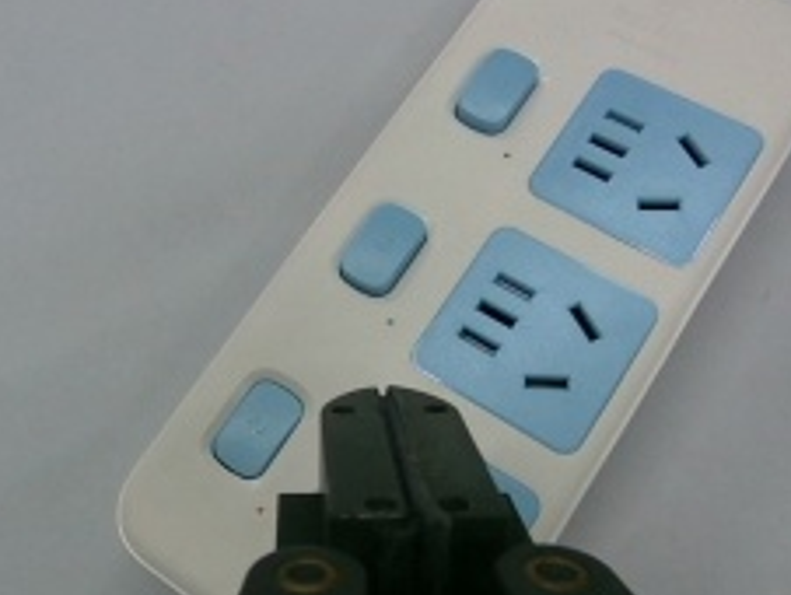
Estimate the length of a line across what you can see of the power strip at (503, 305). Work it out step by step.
Real size ≈ 6.9 cm
Edges: (344, 189), (636, 401)
Size in pixels = √((636 - 344)² + (401 - 189)²) = 361 px
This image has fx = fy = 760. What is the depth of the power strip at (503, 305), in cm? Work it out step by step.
Distance from the camera = focal length · real size / size in pixels = 760 · 6.9 / 361 = 14.5 cm
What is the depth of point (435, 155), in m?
0.153
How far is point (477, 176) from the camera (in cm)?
15.0
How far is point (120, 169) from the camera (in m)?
0.197
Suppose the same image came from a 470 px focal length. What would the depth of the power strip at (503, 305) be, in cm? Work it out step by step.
Distance from the camera = focal length · real size / size in pixels = 470 · 6.9 / 361 = 9.0 cm
